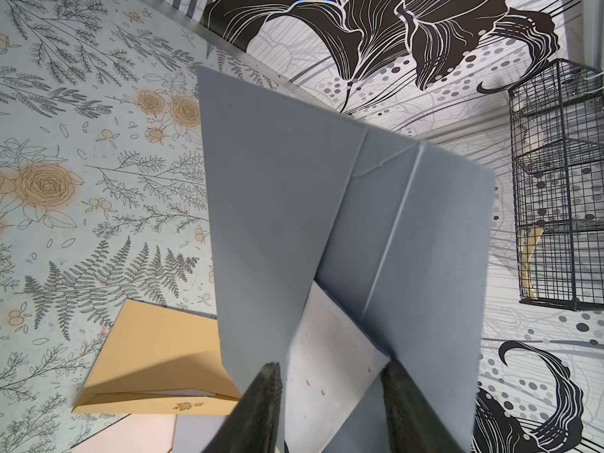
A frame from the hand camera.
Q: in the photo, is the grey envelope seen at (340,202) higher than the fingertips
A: yes
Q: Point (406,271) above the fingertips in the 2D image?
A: yes
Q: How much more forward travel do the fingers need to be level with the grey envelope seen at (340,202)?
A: 15 millimetres
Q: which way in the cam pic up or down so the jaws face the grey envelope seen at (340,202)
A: up
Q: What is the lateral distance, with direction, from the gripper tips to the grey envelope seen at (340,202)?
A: 4 millimetres to the right
